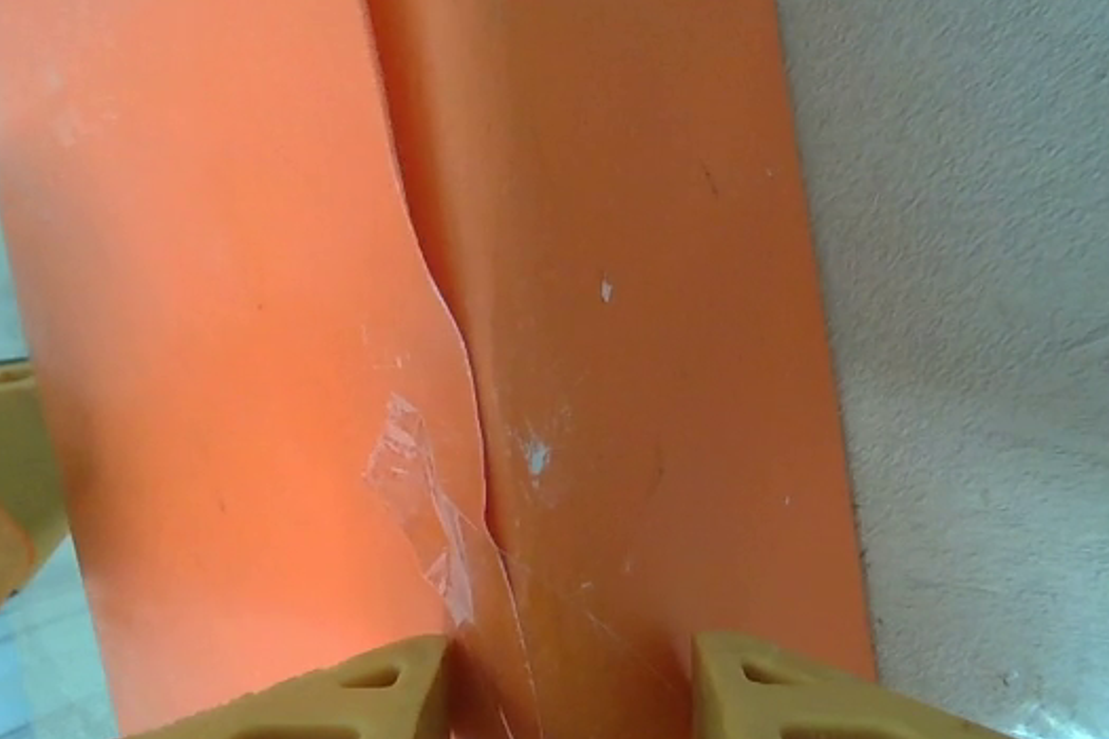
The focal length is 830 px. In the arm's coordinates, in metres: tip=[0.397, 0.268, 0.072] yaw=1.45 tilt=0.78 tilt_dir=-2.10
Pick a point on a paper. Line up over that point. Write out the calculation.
Paper: at (193, 252)
Where the gripper would land: (575, 672)
Gap right in the picture ≈ -0.064 m
Gap up in the picture ≈ 0.046 m
Picture right, in the arm's axes = (cos(yaw), sin(yaw)) = (cos(1.45), sin(1.45)) = (0.121, 0.993)
Picture up, in the arm's axes = (-sin(yaw), cos(yaw)) = (-0.993, 0.121)
Move = gap right × picture right + gap up × picture up = -0.064 × (0.121, 0.993) + 0.046 × (-0.993, 0.121) = (-0.053, -0.058) m
Target = tip + move = (0.397, 0.268) + (-0.053, -0.058) = (0.344, 0.210) m
Distance to move = √((-0.053)² + (-0.058)²) = 0.079 m
Lined up already (within 0.02 m)? 0.079 ≥ 0.02, so no
